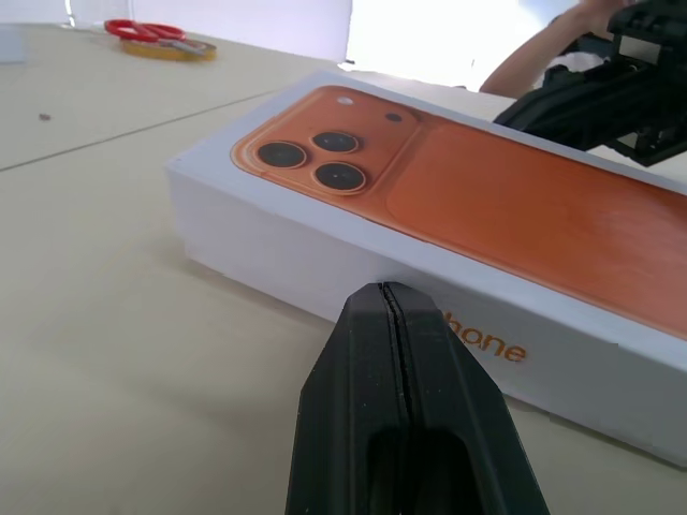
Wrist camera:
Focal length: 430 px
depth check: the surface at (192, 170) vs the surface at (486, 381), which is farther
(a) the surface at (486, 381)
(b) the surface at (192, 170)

b

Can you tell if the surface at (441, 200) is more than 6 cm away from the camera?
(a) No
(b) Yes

b

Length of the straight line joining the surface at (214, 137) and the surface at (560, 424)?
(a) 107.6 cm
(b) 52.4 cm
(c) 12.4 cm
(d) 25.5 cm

c

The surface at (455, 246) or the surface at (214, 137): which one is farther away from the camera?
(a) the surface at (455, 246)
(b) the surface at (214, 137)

b

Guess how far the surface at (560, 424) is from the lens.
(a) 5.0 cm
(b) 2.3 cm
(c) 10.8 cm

c

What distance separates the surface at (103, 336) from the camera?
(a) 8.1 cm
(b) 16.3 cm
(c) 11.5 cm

c

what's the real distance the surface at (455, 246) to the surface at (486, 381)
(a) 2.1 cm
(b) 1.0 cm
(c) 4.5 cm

c

